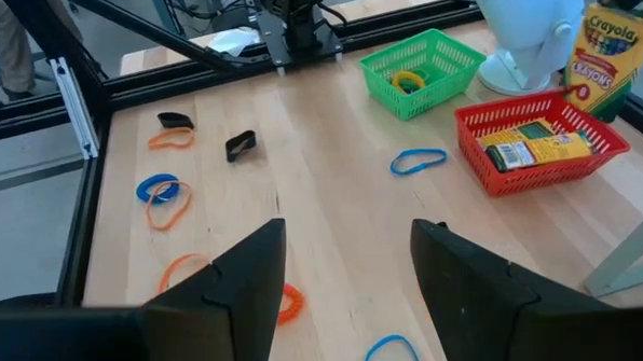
With the camera unmoved, the horizontal direction the printed cardboard crayon box @ (x=617, y=36) must move in to be centred is left.
the on-screen vertical direction for getting the printed cardboard crayon box @ (x=617, y=36) to the red basket @ (x=488, y=117) is down
The sideways direction that takes the gripper away from the red basket @ (x=488, y=117) is left.
